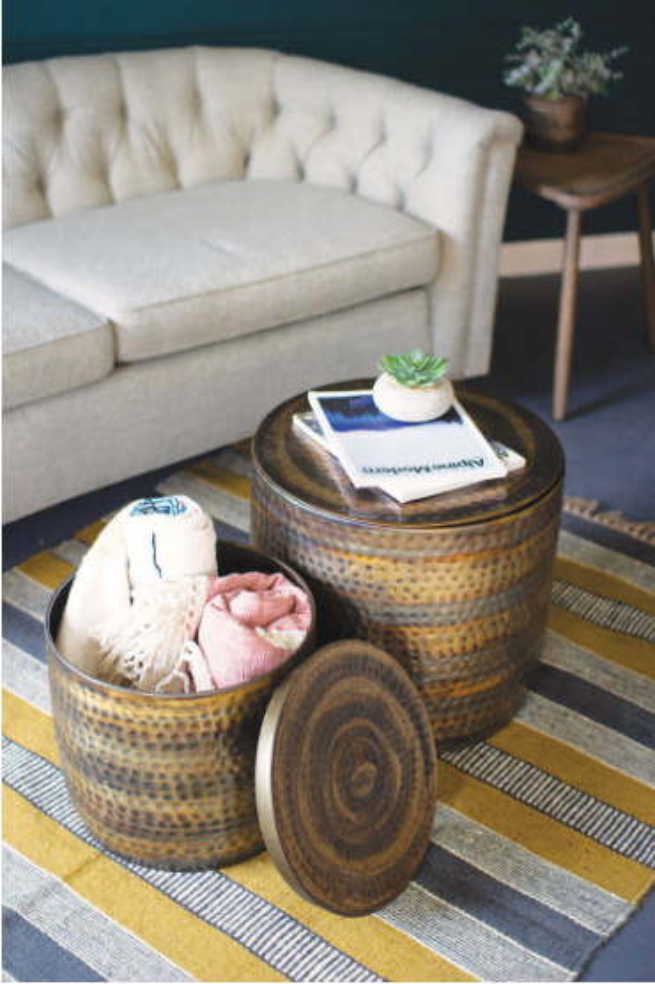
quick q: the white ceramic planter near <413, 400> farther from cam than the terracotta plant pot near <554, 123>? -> No.
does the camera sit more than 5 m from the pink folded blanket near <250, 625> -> No.
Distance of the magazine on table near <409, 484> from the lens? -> 2.18 m.
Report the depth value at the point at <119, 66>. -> 3.45 m.
